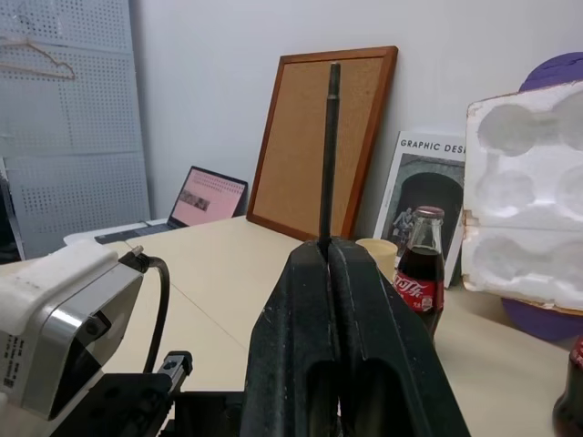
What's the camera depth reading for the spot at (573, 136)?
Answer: roughly 17 inches
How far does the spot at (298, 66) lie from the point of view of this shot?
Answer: roughly 32 inches
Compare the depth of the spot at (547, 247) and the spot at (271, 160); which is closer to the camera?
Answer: the spot at (547, 247)
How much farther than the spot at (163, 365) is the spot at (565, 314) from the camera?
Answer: roughly 10 inches
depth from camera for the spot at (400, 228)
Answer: roughly 25 inches
